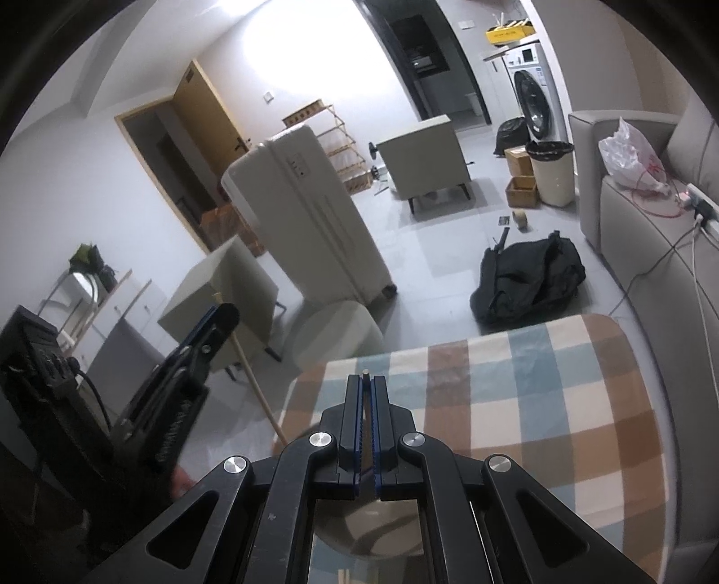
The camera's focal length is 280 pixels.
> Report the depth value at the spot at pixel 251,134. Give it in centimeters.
~224.4 cm.
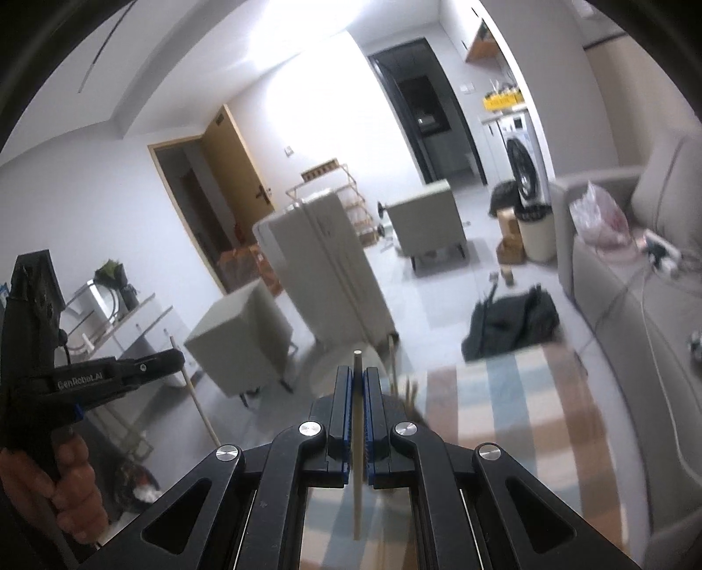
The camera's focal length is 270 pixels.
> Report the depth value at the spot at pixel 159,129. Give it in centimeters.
~182.5 cm.
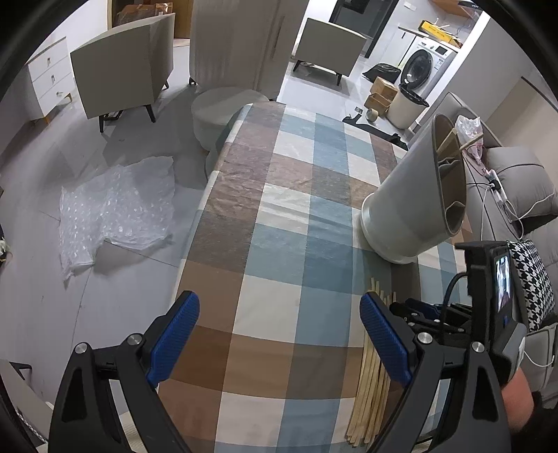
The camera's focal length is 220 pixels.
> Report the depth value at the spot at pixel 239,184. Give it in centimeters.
~26.7 cm.
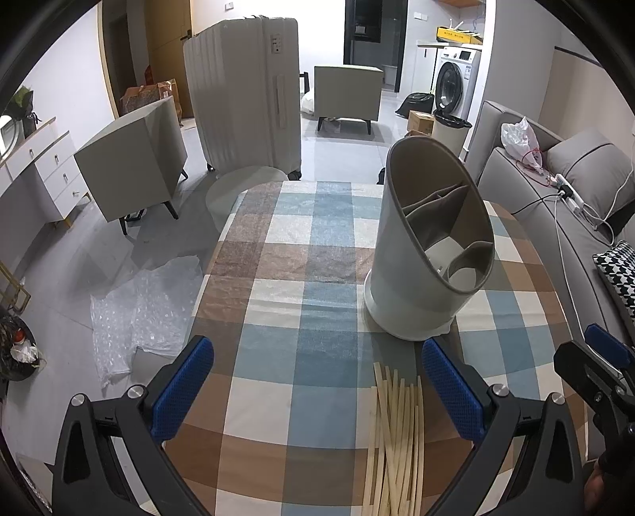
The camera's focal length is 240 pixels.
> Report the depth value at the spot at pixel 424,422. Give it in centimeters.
~19.4 cm.
